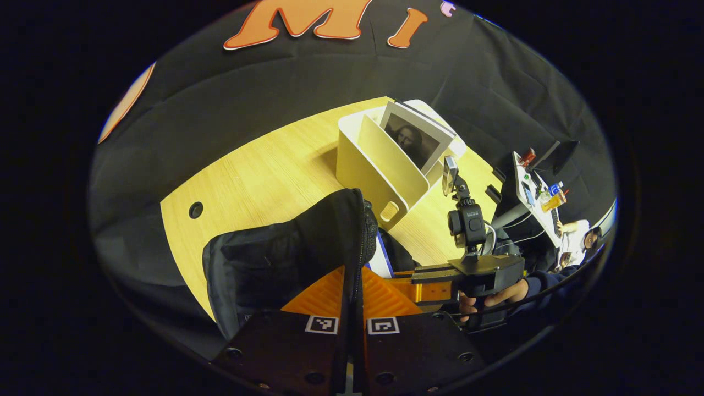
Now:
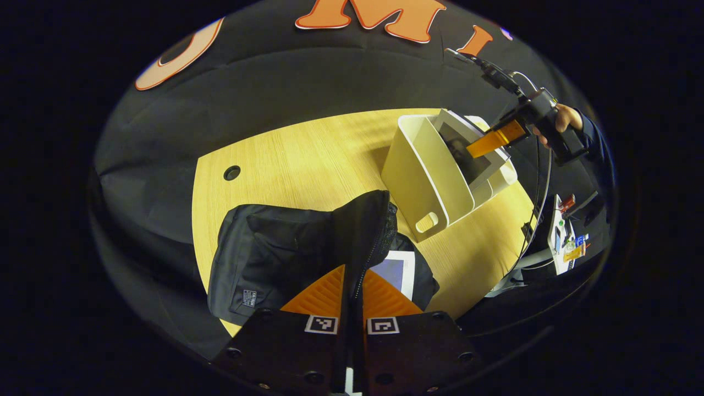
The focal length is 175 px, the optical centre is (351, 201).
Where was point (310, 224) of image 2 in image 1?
[277, 238]
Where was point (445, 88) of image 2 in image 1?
[381, 78]
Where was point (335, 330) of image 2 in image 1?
on the gripper
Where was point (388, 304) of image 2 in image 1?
on the gripper
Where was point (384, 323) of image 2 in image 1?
on the gripper
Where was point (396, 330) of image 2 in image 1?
on the gripper
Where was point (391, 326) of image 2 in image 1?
on the gripper
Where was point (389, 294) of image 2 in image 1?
on the gripper
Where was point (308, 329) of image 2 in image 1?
on the gripper
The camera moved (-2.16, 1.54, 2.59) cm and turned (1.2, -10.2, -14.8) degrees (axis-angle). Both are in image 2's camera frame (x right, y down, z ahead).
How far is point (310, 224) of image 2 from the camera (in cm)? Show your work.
Match in image 1: (277, 238)
Lens distortion: too large to triangulate
Depth ≈ 31.0 cm
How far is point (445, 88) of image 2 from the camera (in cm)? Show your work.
Match in image 1: (381, 78)
Lens distortion: too large to triangulate
Depth ≈ 48.3 cm
